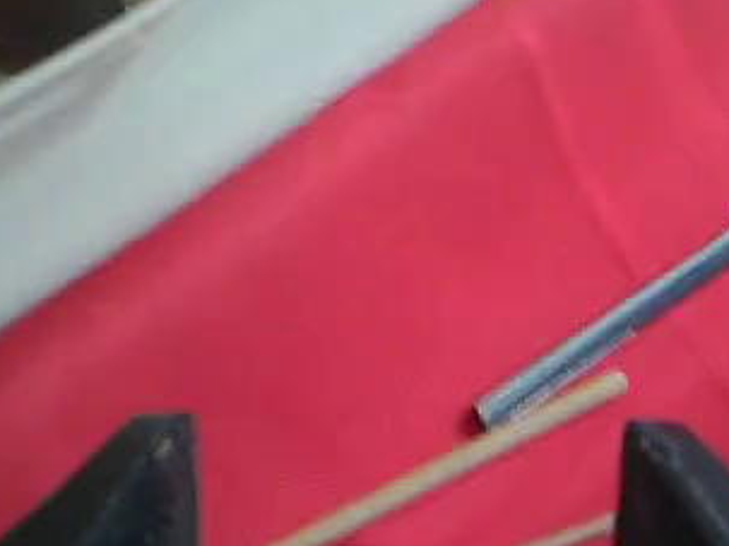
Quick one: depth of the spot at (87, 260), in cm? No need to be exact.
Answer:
32 centimetres
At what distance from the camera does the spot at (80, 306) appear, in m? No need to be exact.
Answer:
0.31 metres
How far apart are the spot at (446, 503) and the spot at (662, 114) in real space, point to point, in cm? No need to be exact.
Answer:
14 centimetres
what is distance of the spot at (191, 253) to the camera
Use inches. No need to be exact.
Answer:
13 inches
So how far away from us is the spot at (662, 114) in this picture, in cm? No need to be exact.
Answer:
38 centimetres
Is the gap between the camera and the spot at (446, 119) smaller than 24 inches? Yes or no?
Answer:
yes
